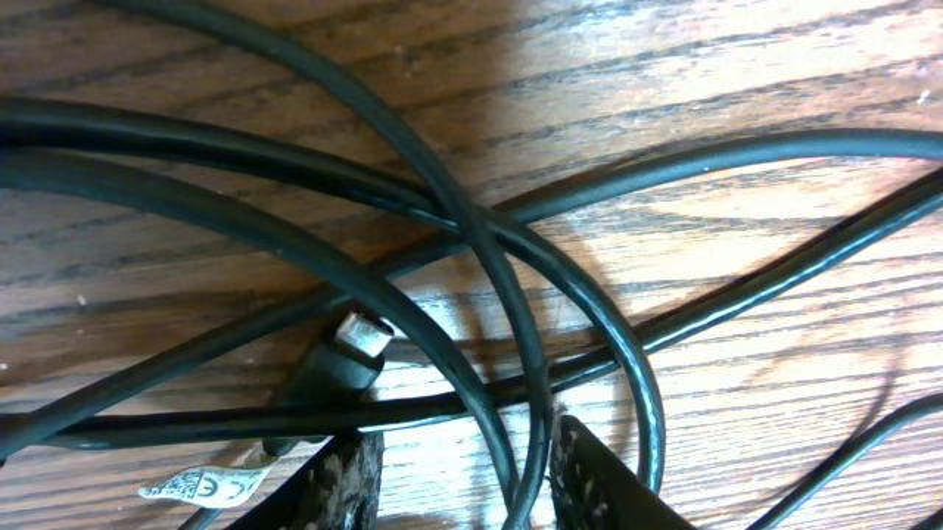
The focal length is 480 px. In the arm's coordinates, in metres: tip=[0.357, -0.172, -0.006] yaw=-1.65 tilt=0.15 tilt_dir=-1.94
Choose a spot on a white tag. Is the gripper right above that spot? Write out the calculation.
White tag: pixel (211, 486)
Spot straight below the gripper: (466, 423)
Gap right in the image: about -0.051 m
Gap up in the image: about -0.007 m
Image right, in the arm's axes = (cos(yaw), sin(yaw)) = (cos(-1.65), sin(-1.65)) = (-0.079, -0.997)
Image up, in the arm's axes = (-sin(yaw), cos(yaw)) = (0.997, -0.079)
Move = gap right * image right + gap up * image up = -0.051 * (-0.079, -0.997) + (-0.007) * (0.997, -0.079) = (-0.003, 0.051) m
New position = tip + move = (0.357, -0.172) + (-0.003, 0.051) = (0.354, -0.121) m
Distance to move = sqrt((-0.003)^2 + 0.051^2) = 0.051 m
Lined up (within 0.02 m)? 0.051 >= 0.02, so no
